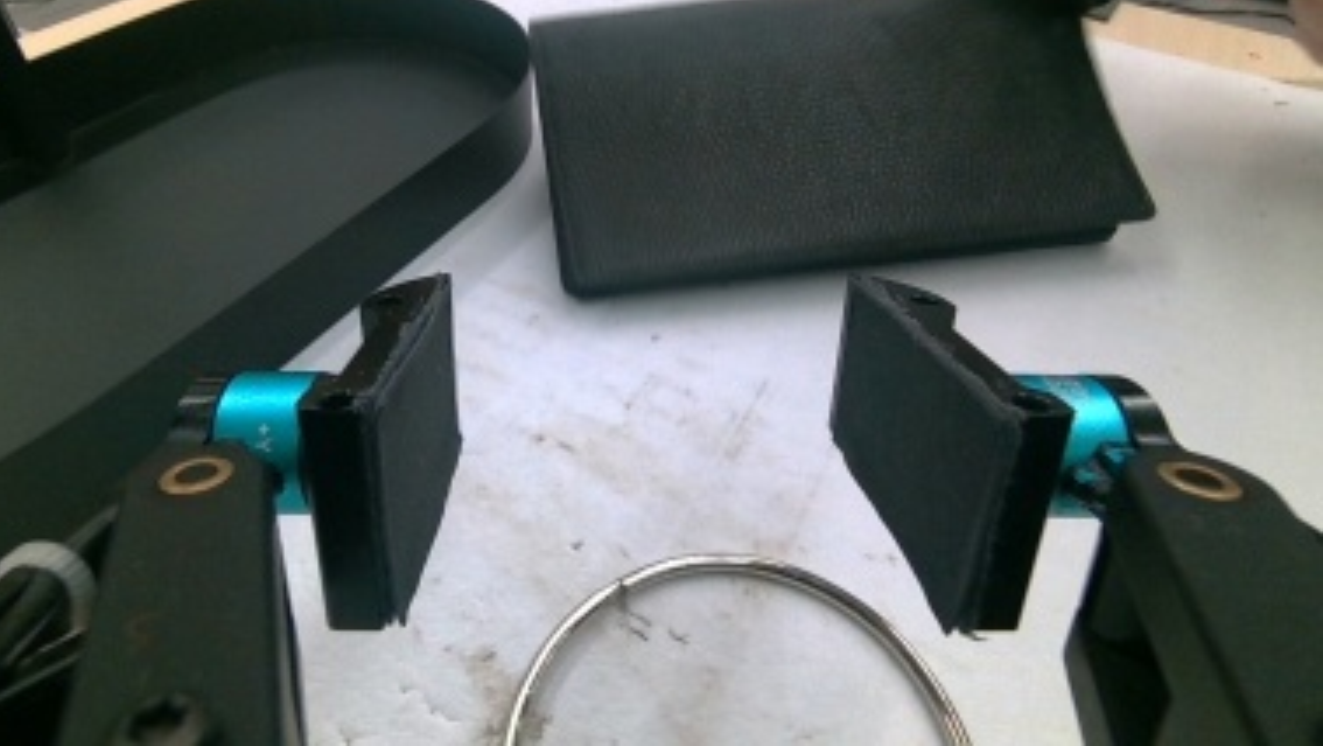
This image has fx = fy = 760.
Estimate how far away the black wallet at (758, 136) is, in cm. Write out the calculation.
Physical size ≈ 18.2 cm
Edges: (547, 159), (1104, 99)
Size in pixels = √((1104 − 547)² + (159 − 99)²) = 560 px
Depth = focal length × physical size ÷ size in pixels = 760 × 18.2 ÷ 560 = 24.7 cm
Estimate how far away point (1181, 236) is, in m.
0.259
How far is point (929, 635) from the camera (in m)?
0.159
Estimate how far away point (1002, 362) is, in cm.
21.6
